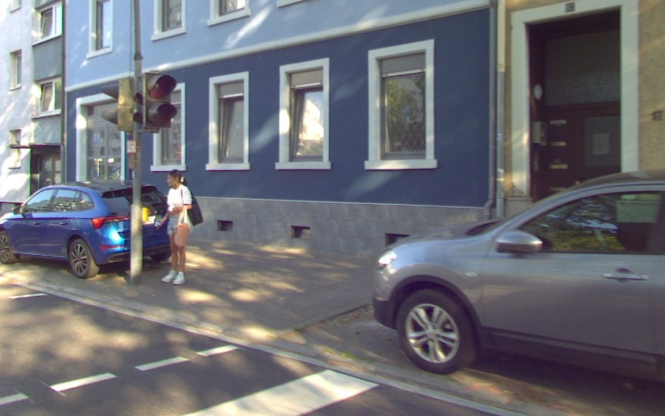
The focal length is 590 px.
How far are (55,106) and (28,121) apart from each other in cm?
140

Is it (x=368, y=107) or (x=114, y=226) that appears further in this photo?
(x=368, y=107)

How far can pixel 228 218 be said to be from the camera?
13001mm

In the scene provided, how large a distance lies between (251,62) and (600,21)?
22.1ft

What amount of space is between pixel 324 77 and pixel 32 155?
12800 millimetres

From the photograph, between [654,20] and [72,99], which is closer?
[654,20]

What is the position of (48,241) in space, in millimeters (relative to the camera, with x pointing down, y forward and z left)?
(553, 9478, 4722)

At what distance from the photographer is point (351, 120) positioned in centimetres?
1096

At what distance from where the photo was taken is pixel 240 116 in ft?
47.4

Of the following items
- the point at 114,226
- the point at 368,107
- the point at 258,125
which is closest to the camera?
the point at 114,226

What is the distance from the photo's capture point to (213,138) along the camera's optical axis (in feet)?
44.0

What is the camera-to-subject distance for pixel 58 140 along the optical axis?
18.0 meters

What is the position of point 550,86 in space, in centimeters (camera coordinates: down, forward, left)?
(-193, 982, -351)

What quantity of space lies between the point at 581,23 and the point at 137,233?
736cm

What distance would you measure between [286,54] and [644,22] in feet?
21.0

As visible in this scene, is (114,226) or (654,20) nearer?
(654,20)

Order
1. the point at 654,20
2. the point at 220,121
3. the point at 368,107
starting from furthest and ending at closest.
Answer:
the point at 220,121 → the point at 368,107 → the point at 654,20

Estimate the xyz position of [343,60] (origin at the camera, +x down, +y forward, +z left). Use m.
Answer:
(-2.69, 11.00, -0.20)

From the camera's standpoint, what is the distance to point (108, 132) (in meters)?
16.5

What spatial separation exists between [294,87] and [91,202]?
4861mm

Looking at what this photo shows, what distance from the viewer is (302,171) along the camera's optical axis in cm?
1175

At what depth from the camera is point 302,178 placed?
11729 mm

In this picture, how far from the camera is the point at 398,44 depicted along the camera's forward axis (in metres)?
10.3
